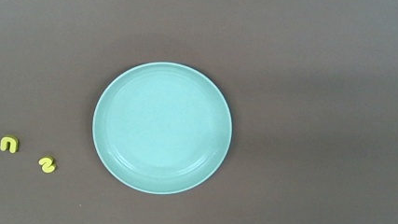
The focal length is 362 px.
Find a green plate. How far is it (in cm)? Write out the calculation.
Position in the image: (161, 127)
Opposite edges: (92, 128), (232, 128)
Size in pixels = 232 - 92 = 140 px
True size: about 19.9 cm
Distance from the camera = focal length * true size / size in pixels = 362 * 19.9 / 140 = 51.5 cm
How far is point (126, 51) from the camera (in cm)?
50.6
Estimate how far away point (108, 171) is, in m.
0.560
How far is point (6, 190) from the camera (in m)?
0.571
